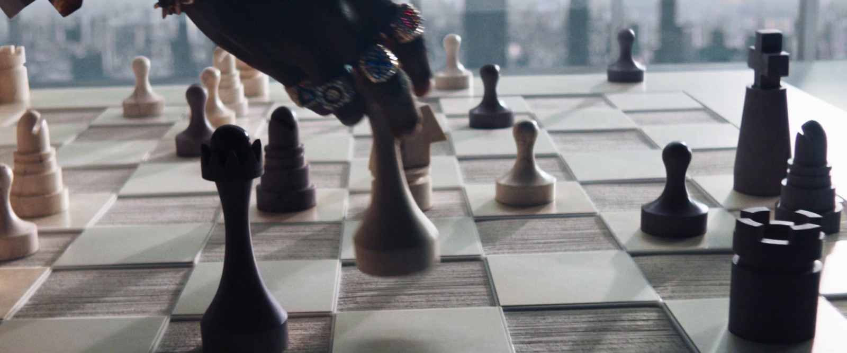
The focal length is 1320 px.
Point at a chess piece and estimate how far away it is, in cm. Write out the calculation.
Pixel: (392, 216)
Endpoints: (379, 109), (401, 275)
Apparent span = √((401 - 379)² + (275 - 109)²) = 167 px
Real span ≈ 6.2 cm
Distance = focal length × real span / apparent span = 1320 × 6.2 / 167 = 49.0 cm
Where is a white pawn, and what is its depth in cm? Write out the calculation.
Pixel: (525, 173)
Endpoints: (525, 206), (526, 120)
Apparent span = √((526 - 525)² + (206 - 120)²) = 86 px
Real span ≈ 4.3 cm
Distance = focal length × real span / apparent span = 1320 × 4.3 / 86 = 66.0 cm
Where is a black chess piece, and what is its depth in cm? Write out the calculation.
Pixel: (765, 121)
Endpoints: (758, 196), (772, 29)
Apparent span = √((772 - 758)² + (196 - 29)²) = 168 px
Real span ≈ 8.4 cm
Distance = focal length × real span / apparent span = 1320 × 8.4 / 168 = 66.0 cm
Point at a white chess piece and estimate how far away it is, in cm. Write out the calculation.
Pixel: (214, 99)
Endpoints: (207, 68), (222, 124)
Apparent span = √((222 - 207)² + (124 - 68)²) = 58 px
Real span ≈ 3.7 cm
Distance = focal length × real span / apparent span = 1320 × 3.7 / 58 = 84.2 cm
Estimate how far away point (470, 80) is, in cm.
97.8
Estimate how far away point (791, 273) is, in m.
0.488
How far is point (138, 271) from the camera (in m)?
0.575
